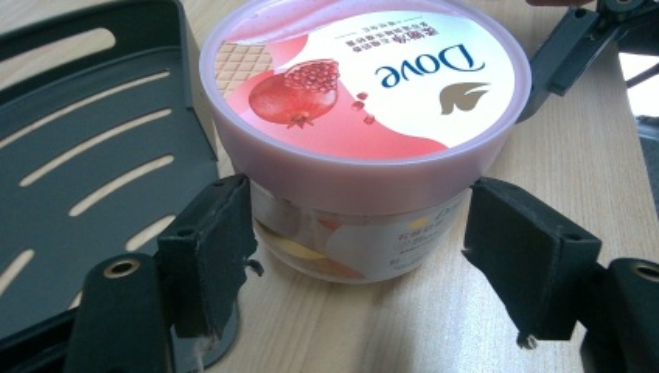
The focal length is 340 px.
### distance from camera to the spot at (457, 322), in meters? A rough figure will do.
0.14m

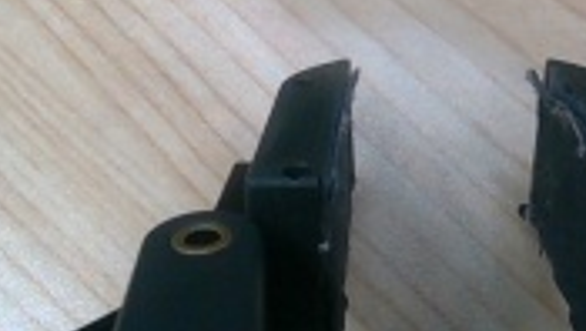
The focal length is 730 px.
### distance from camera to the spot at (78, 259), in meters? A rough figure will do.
0.11m

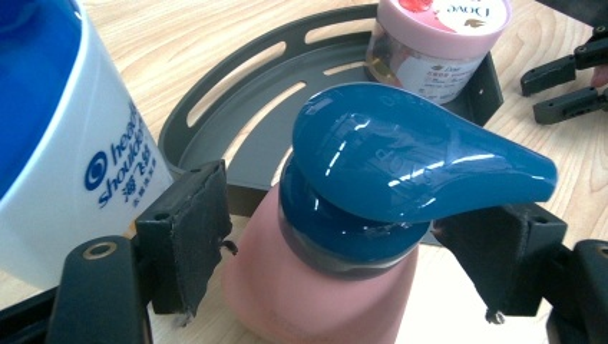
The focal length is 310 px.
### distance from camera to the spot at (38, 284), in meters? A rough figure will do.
0.08m

